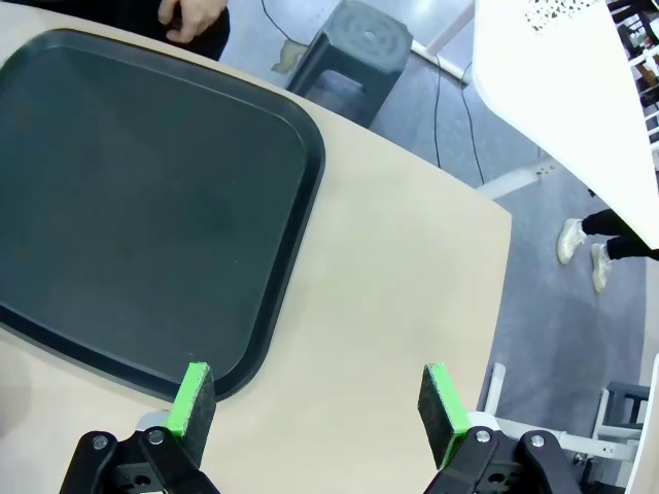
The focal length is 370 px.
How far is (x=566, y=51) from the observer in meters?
0.548

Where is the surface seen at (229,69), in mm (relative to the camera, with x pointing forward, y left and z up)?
(309, 95, 174)

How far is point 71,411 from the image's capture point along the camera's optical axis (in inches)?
8.72

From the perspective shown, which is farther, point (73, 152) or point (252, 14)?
point (252, 14)

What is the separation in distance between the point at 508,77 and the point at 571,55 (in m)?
0.291

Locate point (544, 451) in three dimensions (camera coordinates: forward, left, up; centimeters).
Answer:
(9.0, -6.6, -6.0)

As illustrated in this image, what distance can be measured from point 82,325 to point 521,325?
156.4 centimetres

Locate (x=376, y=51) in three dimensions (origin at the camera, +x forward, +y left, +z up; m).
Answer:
(0.939, -0.128, 0.576)

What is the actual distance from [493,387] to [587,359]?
2.488ft

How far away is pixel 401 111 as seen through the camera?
55.68 inches

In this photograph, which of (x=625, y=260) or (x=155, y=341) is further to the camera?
(x=625, y=260)

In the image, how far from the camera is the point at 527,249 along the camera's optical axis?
1504 millimetres

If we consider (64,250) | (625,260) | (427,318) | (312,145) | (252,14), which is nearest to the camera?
(64,250)

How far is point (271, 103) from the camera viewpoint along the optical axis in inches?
12.36

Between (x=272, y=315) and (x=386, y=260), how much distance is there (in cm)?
11.8

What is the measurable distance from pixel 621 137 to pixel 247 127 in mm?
741

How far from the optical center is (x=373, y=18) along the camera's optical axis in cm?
96.5

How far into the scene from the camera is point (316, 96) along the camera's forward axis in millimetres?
1109

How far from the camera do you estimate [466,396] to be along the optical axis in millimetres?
341

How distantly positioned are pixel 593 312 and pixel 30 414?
2.175 meters

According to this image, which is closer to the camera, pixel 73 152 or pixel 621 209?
pixel 73 152

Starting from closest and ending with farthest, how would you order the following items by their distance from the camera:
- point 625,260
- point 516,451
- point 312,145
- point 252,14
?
point 516,451 < point 312,145 < point 252,14 < point 625,260

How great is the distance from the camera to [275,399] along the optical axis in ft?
0.920
